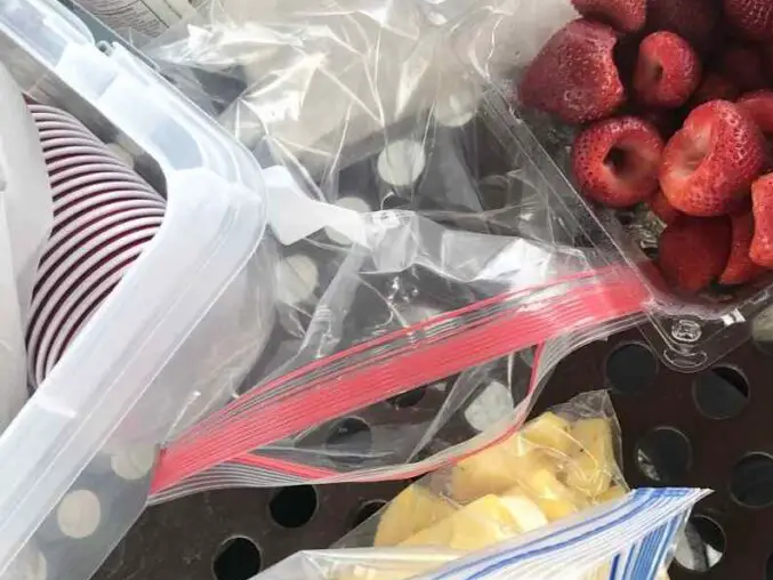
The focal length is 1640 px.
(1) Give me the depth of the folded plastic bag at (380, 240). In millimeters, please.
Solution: 577 mm
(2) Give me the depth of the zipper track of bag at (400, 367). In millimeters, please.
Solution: 552 mm
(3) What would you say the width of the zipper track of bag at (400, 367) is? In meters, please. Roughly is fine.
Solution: 0.02 m
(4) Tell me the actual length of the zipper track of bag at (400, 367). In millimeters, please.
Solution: 175 mm
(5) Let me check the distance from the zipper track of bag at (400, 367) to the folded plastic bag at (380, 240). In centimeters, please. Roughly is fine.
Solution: 5 cm
